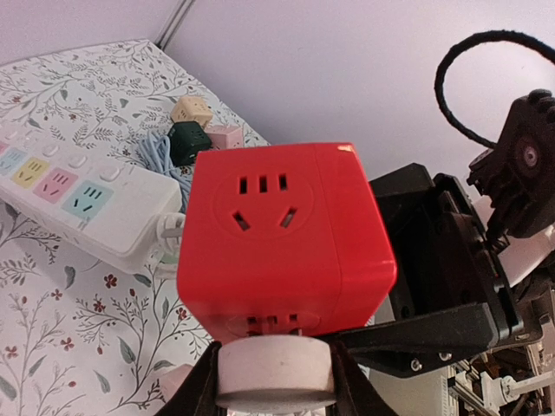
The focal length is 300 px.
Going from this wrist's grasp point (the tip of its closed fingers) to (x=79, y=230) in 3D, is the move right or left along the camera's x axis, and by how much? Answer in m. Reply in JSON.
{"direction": "left", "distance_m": 0.145}

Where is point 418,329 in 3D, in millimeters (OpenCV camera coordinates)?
(55, 48, 97)

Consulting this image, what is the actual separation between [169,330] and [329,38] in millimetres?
690

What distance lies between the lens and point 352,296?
7.6 centimetres

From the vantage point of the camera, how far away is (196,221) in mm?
82

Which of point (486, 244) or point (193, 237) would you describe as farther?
point (486, 244)

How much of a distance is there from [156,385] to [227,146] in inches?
15.20

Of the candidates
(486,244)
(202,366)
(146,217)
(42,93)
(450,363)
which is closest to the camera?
(202,366)

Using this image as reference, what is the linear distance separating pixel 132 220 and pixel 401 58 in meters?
0.680

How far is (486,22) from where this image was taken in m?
0.488

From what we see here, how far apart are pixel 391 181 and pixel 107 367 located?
1.020 feet

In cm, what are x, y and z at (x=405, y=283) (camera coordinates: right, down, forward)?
(7.5, 4.6, 15.4)

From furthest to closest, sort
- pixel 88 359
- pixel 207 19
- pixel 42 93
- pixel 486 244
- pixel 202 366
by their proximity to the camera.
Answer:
pixel 207 19 > pixel 42 93 > pixel 88 359 > pixel 486 244 > pixel 202 366

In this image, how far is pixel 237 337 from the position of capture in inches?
3.75

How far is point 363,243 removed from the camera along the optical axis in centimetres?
7.7

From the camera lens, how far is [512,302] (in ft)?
0.340

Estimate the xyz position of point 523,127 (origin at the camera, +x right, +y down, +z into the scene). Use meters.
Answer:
(0.089, -0.027, 0.077)

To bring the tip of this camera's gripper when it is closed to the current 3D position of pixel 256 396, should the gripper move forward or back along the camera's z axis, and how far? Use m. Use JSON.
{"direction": "back", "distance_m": 0.025}

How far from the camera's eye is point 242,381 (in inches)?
2.59

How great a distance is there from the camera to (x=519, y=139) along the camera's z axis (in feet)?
0.265

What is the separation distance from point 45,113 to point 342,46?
642 mm

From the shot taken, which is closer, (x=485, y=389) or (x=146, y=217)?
(x=146, y=217)

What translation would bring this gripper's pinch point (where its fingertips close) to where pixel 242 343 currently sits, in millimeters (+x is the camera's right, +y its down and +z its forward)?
(-9, -15, -19)

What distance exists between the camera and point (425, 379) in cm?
58.0

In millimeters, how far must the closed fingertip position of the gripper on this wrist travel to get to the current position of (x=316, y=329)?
17

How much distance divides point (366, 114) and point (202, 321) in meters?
0.718

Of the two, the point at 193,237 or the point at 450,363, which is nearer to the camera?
the point at 193,237
